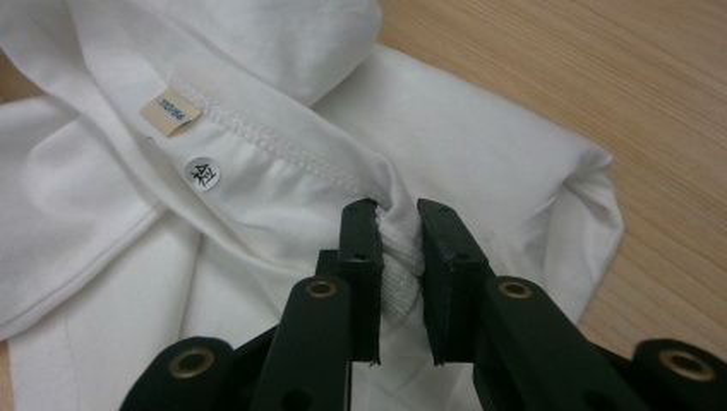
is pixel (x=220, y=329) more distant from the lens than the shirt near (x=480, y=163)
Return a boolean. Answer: false
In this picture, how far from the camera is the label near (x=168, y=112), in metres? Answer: 0.095m
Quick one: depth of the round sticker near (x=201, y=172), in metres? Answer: 0.093m
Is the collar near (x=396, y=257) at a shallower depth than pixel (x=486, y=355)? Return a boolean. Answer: false
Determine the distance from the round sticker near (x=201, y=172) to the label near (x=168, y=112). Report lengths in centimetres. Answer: 1.8cm
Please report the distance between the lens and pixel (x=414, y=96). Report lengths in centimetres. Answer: 16.0cm
